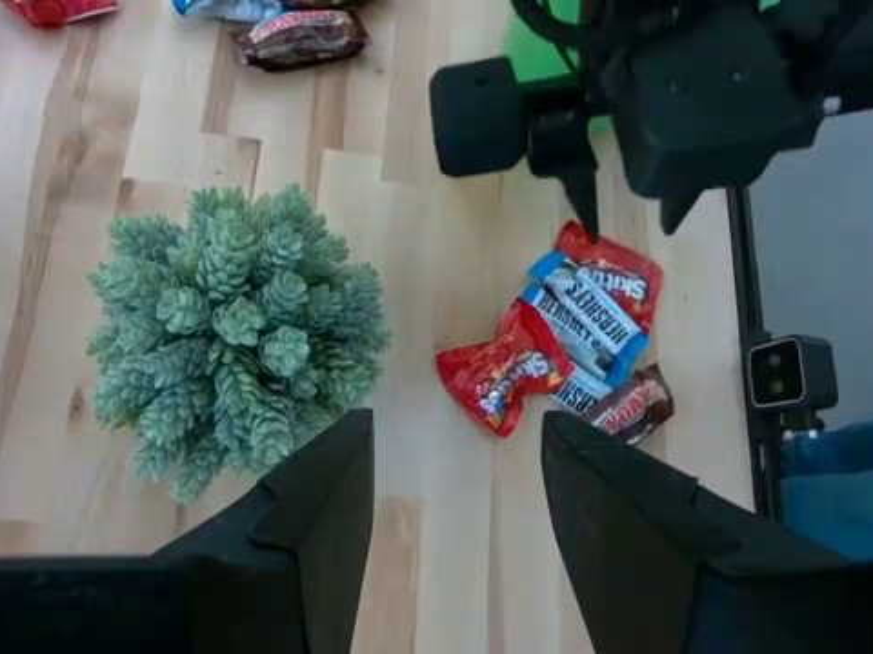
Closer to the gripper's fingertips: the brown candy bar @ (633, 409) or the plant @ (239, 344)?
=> The plant
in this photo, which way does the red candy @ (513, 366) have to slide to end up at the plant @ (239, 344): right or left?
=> Left
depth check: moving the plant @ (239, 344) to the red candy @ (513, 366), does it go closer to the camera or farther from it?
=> Farther
